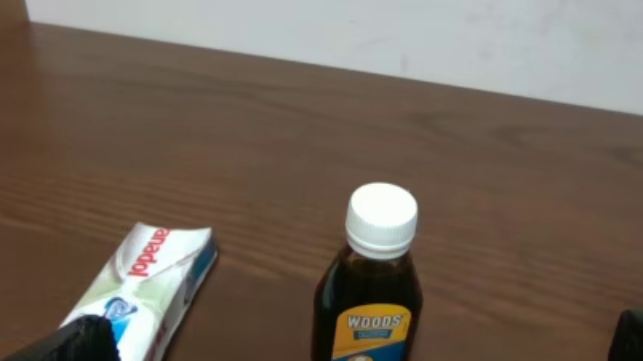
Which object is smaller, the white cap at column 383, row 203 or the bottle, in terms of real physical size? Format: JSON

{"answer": "white cap"}

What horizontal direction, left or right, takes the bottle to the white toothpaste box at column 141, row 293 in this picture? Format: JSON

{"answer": "left"}

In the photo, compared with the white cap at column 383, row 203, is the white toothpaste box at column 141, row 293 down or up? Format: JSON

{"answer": "down"}

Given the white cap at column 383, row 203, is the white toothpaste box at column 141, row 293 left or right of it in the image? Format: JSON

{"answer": "left"}

